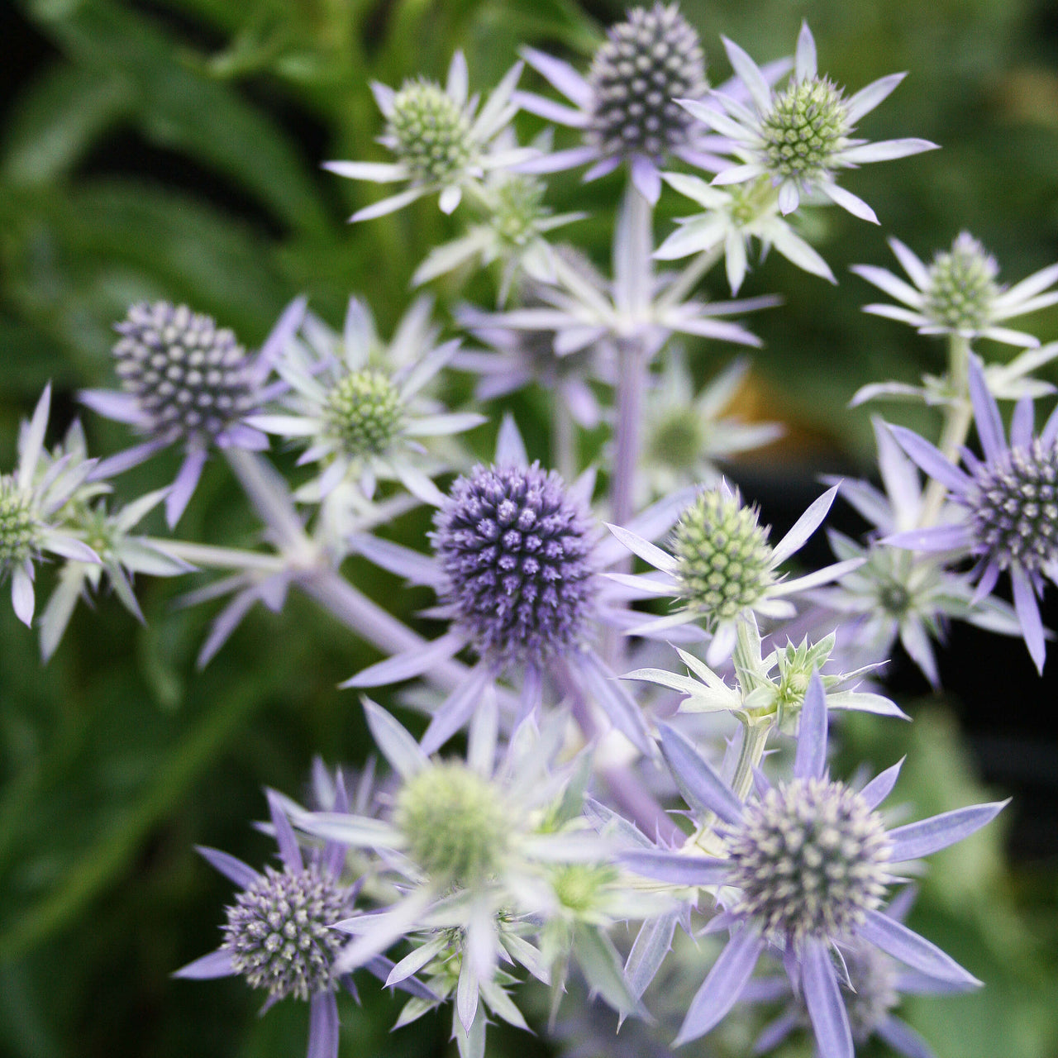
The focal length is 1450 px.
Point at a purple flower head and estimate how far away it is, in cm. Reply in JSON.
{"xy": [186, 389], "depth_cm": 12.7}
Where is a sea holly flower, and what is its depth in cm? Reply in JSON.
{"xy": [518, 590], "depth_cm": 11.8}
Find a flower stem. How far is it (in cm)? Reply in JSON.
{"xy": [631, 343], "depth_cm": 13.4}
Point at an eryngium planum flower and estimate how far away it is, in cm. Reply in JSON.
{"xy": [800, 129], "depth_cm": 11.9}
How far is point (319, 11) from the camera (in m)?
0.182
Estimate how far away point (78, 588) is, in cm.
12.3
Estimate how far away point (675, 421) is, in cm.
15.6
